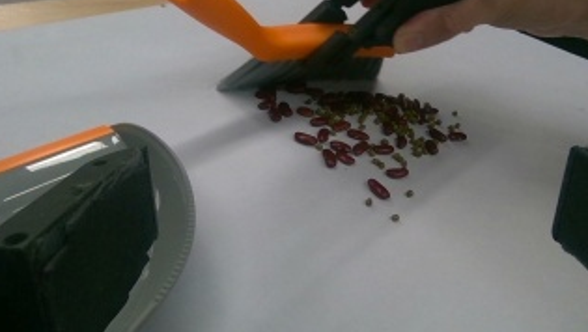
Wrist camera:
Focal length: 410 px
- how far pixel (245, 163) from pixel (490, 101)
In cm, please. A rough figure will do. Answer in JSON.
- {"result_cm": 25}
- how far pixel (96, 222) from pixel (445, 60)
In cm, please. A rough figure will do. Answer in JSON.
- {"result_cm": 43}
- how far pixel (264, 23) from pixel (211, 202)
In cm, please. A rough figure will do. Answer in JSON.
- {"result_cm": 27}
